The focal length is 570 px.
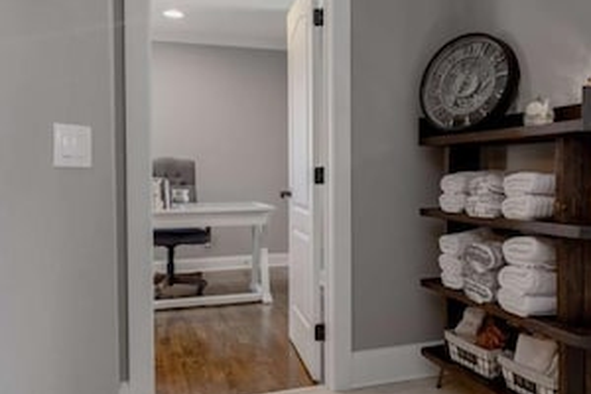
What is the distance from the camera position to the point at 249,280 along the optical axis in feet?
18.0

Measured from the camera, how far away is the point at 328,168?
273 cm

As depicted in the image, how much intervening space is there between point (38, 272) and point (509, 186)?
1569 mm

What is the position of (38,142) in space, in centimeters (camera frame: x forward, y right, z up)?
(161, -67, 15)

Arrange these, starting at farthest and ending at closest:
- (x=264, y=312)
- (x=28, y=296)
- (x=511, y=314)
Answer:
(x=264, y=312) → (x=511, y=314) → (x=28, y=296)

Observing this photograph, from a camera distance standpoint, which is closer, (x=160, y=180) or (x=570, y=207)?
(x=570, y=207)

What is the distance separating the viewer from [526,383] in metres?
2.03

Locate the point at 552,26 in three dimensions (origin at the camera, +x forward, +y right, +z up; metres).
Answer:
(2.20, 1.06, 0.70)

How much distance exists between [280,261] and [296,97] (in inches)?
125

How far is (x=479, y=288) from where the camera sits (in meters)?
2.27

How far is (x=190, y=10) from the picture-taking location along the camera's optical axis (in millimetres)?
4870

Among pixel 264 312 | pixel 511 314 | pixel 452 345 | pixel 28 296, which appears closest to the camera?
pixel 28 296

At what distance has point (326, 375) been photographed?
2792 mm

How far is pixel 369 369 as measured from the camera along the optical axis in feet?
9.05

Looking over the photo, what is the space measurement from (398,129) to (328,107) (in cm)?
37

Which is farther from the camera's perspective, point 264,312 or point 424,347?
point 264,312

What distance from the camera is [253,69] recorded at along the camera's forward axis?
6054 millimetres

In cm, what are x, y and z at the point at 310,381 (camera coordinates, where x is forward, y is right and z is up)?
(289, 9, -92)

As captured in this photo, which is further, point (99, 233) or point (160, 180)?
point (160, 180)

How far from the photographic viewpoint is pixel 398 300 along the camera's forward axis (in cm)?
281

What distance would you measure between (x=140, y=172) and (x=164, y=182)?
84.7 inches

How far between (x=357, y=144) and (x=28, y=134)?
4.95ft

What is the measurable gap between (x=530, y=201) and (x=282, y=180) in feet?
14.3
